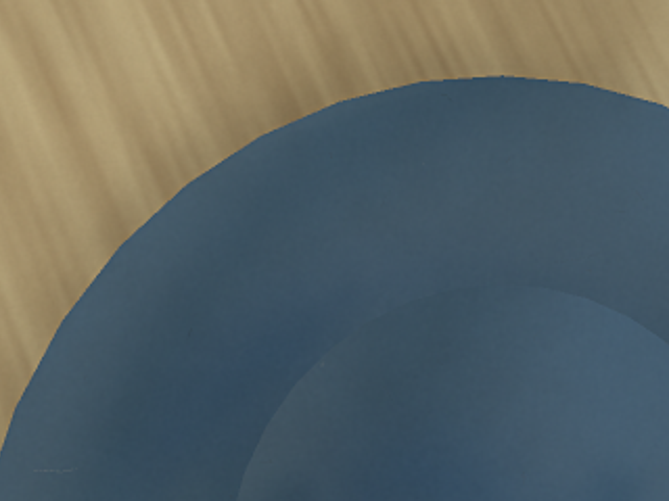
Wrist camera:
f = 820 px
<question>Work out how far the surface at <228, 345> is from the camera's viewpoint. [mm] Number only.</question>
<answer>174</answer>
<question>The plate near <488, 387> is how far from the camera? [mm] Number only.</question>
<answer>178</answer>
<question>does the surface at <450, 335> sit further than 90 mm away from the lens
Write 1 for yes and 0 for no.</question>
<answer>1</answer>
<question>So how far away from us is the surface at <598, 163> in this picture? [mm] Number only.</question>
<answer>174</answer>
